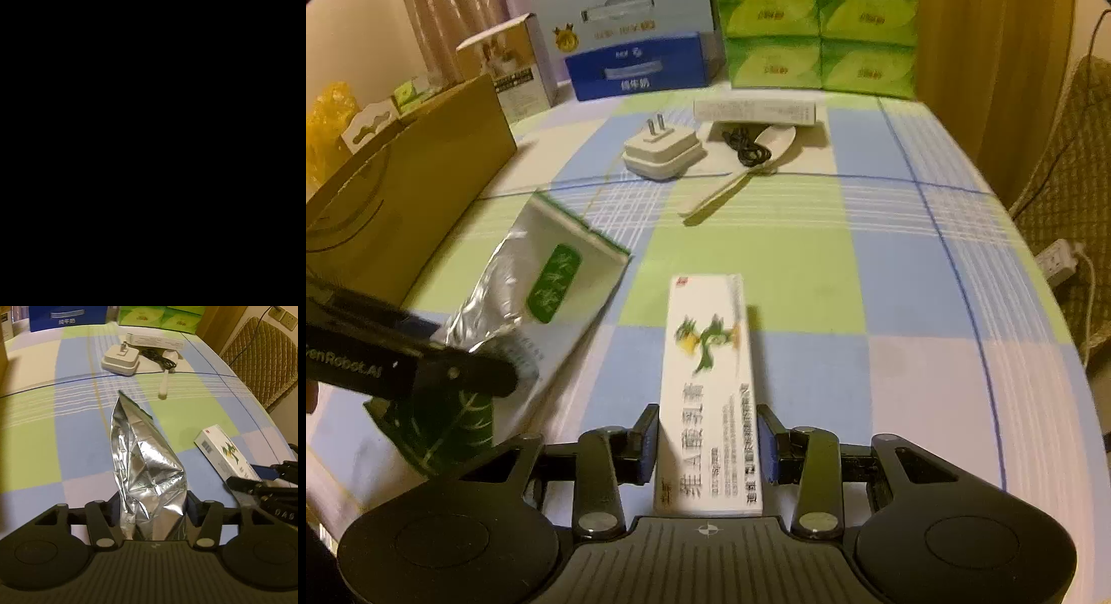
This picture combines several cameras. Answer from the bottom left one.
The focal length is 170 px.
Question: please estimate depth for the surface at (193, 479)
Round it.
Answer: around 21cm

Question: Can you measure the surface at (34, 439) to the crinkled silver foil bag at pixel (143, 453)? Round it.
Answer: around 15cm

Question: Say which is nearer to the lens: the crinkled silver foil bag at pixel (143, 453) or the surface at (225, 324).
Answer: the crinkled silver foil bag at pixel (143, 453)

